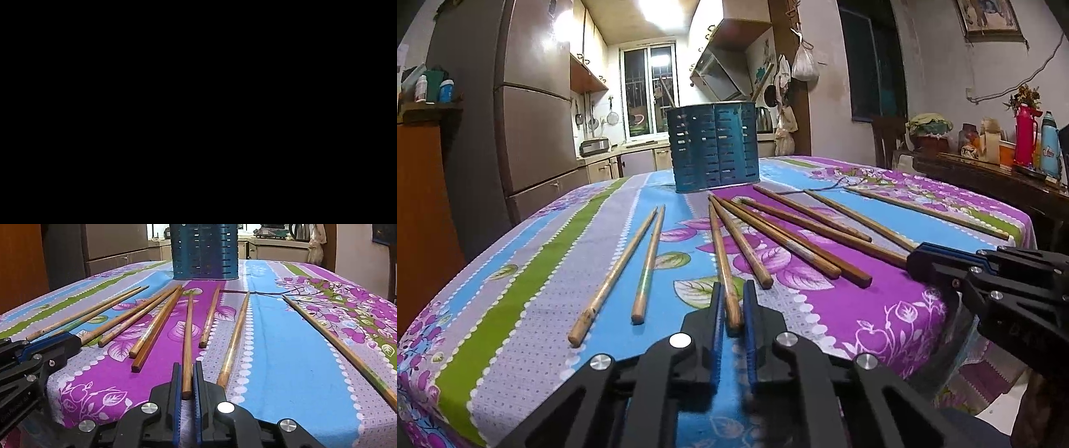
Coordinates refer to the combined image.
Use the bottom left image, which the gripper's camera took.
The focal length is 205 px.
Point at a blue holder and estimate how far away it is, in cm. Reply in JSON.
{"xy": [205, 250], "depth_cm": 40.8}
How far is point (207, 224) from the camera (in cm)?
38.5
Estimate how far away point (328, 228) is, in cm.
108.2
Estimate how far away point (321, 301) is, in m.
0.26
